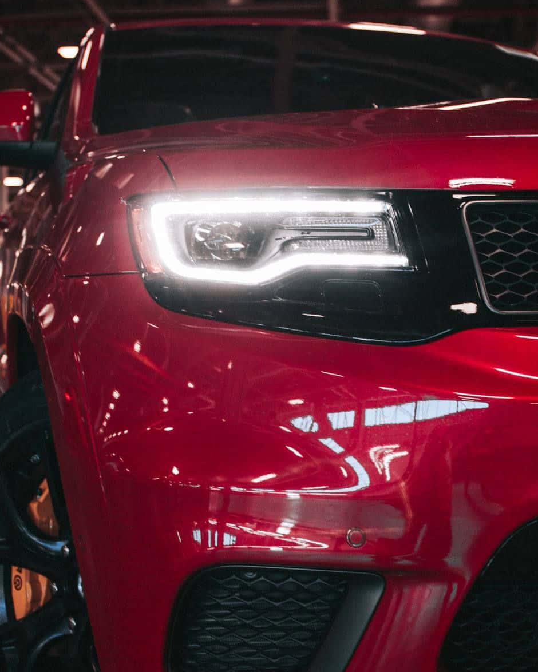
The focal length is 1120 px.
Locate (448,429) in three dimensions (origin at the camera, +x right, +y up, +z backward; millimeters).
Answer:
(222, -115, -1374)

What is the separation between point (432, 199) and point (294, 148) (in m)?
0.22

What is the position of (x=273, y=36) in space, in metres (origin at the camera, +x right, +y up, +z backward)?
(0.01, 0.82, -3.10)

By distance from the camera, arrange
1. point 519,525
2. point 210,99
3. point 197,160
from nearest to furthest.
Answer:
point 519,525 → point 197,160 → point 210,99

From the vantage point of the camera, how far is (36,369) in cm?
198

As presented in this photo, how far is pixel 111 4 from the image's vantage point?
16.8m

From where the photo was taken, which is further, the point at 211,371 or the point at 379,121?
the point at 379,121

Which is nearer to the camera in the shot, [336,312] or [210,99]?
[336,312]

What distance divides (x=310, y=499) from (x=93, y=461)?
0.32 m

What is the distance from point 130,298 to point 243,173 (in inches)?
9.6

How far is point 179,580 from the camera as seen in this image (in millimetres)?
1445

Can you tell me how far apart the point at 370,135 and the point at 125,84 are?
4.16 feet

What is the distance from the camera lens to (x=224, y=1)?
49.5 feet

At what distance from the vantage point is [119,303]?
1564mm

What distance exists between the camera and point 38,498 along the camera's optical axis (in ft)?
6.65

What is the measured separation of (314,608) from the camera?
1481 mm

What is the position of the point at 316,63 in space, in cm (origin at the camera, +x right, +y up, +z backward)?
(13, 72, -299)

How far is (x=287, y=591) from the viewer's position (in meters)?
1.50

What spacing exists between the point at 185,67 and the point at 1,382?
94cm

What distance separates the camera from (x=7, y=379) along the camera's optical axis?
256 cm

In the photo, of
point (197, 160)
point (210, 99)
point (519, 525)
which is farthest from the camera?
point (210, 99)

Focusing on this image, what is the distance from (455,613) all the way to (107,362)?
22.6 inches

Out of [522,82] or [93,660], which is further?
[522,82]
